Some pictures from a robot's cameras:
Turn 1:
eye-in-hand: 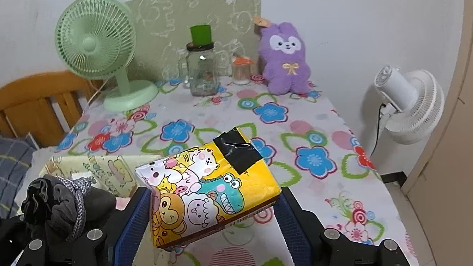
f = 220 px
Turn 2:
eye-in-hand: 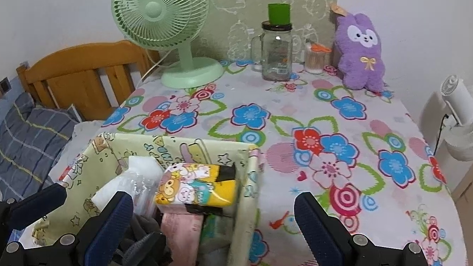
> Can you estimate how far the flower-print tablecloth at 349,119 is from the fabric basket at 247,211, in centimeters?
33.2
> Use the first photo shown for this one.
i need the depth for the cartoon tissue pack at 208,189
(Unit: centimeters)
11.2
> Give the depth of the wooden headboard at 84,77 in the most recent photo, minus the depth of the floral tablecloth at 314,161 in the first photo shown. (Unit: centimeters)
41.6
